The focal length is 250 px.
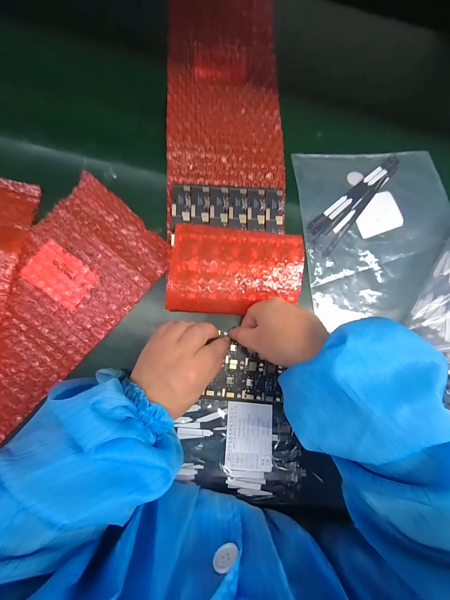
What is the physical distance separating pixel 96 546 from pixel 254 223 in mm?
330

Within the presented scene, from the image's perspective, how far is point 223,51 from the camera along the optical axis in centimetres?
33.8

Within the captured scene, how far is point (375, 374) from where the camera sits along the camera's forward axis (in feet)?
0.595

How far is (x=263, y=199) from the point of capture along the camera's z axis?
31.0 cm

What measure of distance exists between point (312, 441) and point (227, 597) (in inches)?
4.08

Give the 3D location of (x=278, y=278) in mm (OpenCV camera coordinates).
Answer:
(58, -24, 276)

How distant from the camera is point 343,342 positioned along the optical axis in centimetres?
18.2

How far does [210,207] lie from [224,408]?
0.234m

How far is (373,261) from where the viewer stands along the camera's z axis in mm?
317

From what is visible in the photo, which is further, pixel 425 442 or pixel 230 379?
pixel 230 379

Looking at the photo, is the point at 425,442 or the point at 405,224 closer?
the point at 425,442

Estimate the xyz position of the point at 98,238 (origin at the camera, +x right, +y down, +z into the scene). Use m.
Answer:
(-0.143, -0.069, 0.288)

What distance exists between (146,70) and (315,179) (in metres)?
0.422

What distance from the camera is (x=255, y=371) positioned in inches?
11.42

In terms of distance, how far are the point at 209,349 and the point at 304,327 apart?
0.093m

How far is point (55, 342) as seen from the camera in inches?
10.63

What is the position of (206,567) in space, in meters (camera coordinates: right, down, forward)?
(-0.013, 0.184, 0.176)

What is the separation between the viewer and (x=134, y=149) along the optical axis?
1.663 ft

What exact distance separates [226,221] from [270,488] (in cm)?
30.1

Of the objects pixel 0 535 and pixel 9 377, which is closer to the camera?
pixel 0 535

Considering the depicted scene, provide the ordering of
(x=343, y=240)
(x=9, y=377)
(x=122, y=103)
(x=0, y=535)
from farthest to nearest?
(x=122, y=103) → (x=343, y=240) → (x=9, y=377) → (x=0, y=535)

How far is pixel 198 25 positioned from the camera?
340mm

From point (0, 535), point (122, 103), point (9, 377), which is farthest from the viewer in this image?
point (122, 103)
